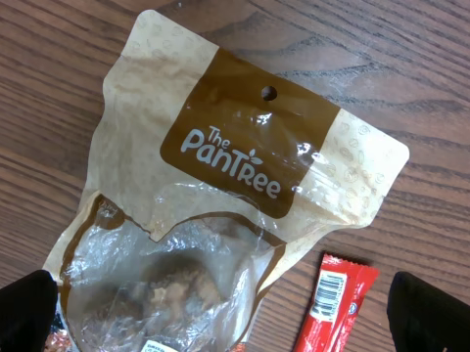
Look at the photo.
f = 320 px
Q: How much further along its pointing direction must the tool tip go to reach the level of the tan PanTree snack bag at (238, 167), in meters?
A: 0.07 meters.
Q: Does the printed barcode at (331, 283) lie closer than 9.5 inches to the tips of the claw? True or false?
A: True.
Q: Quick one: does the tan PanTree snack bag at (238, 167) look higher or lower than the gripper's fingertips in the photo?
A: Higher.
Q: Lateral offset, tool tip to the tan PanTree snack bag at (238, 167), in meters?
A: Right by 0.01 meters.
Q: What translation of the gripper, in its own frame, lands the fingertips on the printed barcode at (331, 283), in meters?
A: Right by 0.07 meters, down by 0.07 meters and forward by 0.07 meters.
